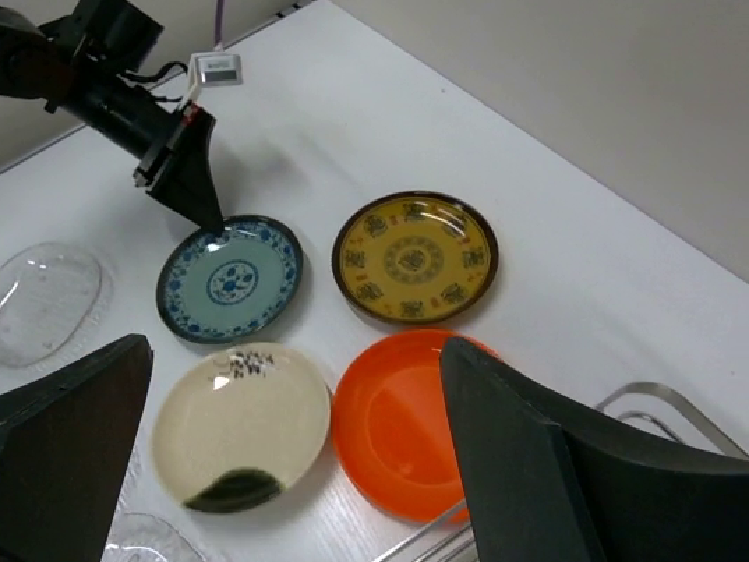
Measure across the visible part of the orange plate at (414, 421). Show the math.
Actual size: about 14.2 cm
Opposite edges: (390, 336), (401, 517)
Apparent size = sqrt((401 - 390)^2 + (517 - 336)^2) = 181 px
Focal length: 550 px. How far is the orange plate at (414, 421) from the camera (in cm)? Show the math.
Depth = focal length * actual size / apparent size = 550 * 14.2 / 181 = 43.1 cm
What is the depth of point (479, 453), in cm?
11.5
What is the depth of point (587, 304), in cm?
46.2
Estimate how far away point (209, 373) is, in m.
0.491
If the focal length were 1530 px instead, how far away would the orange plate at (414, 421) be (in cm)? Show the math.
Depth = focal length * actual size / apparent size = 1530 * 14.2 / 181 = 120.0 cm
